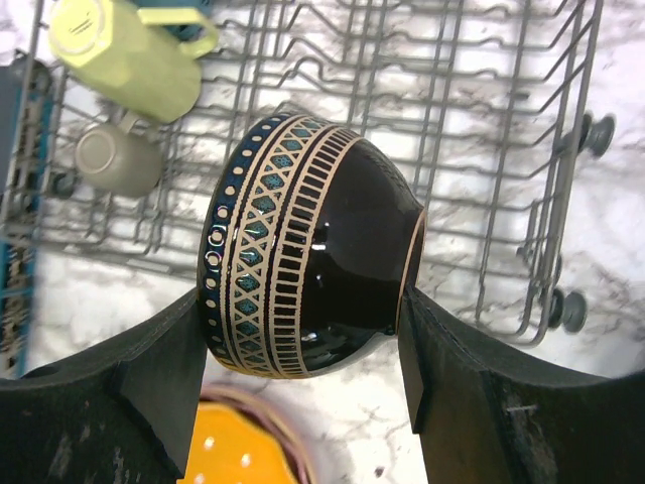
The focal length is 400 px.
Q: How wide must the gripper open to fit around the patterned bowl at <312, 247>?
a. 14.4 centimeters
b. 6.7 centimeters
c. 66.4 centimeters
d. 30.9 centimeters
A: b
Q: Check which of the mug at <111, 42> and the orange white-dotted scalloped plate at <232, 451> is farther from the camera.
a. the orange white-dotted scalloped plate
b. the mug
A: a
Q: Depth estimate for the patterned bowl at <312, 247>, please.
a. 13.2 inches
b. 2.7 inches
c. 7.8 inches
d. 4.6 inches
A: d
